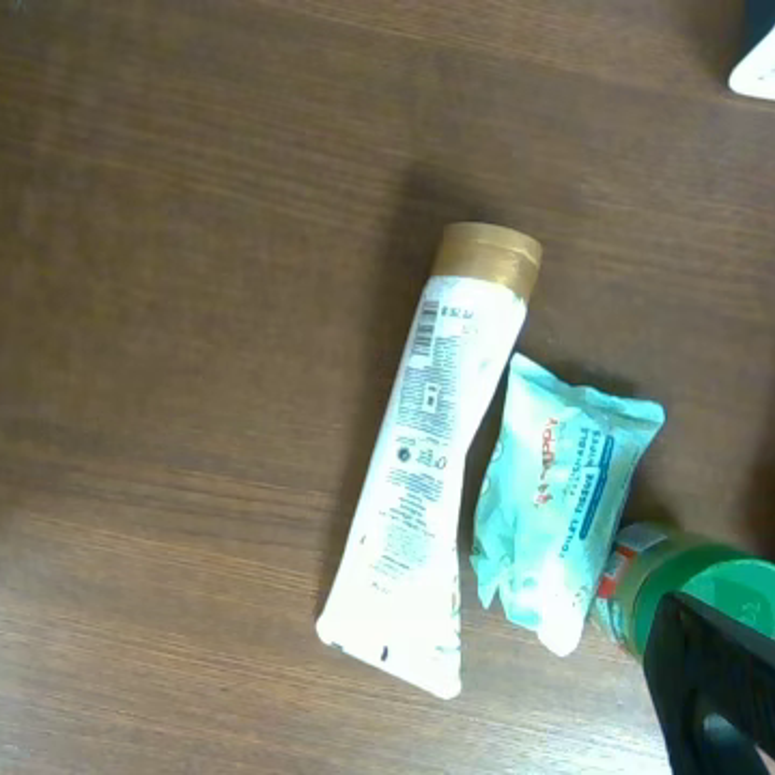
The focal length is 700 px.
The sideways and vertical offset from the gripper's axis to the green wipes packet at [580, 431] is 0.13 metres to the right and 0.09 metres down.
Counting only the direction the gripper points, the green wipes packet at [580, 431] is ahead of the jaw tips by 0.21 metres.
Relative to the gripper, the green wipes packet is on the right.
